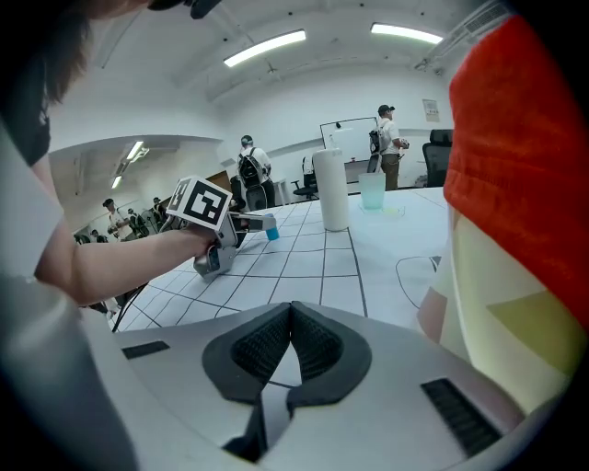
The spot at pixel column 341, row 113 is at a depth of 234.6 cm.
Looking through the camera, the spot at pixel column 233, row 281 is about 22.7 cm away.
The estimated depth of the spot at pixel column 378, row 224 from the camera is 28.9 cm.
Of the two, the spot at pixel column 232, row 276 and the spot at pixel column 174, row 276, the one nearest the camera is the spot at pixel column 232, row 276.
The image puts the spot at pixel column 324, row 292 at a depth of 16.7 cm.
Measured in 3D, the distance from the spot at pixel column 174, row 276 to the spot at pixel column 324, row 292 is 35.9 cm.
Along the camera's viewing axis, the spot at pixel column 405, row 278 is 14.8 cm out.
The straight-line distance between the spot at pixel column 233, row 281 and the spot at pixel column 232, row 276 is 1.5 cm.
